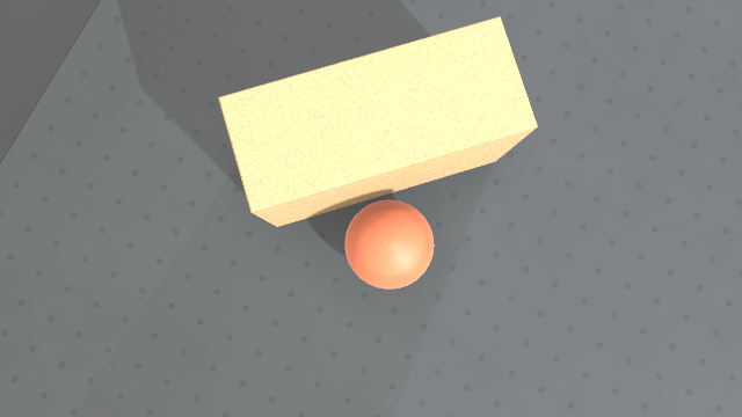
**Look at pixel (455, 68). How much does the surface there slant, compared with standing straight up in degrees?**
90 deg

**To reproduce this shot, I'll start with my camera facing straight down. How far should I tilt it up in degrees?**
6 deg

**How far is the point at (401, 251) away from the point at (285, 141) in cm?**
9.6 centimeters

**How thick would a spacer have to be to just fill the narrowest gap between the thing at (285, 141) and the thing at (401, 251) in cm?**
0.6 centimeters

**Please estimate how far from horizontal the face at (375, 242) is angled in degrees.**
20 deg

